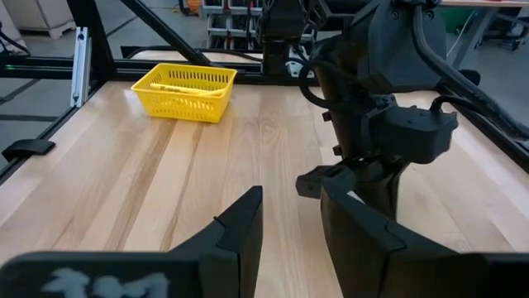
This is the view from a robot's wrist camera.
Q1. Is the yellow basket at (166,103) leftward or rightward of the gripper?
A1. left

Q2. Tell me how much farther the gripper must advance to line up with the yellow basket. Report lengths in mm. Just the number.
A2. 341

